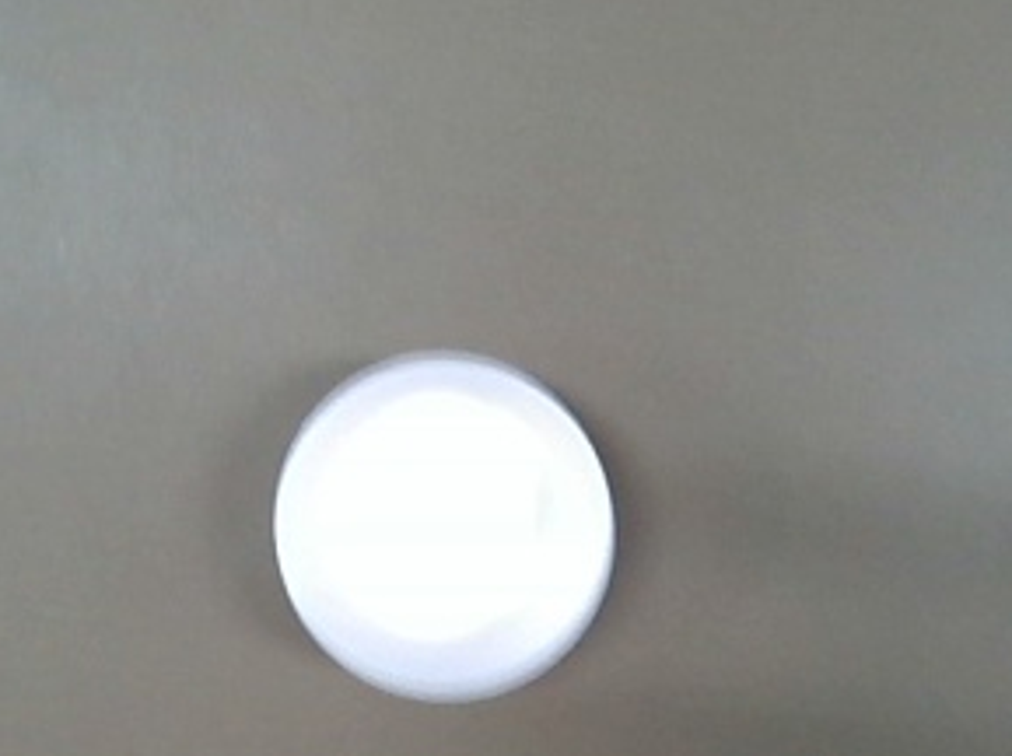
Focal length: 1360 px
What does the white bowl at pixel column 442, row 530 measure across? No need to be exact. Answer: 0.12 m
How far does the camera sit from the white bowl at pixel column 442, row 530? No need to be exact. Answer: 0.51 m
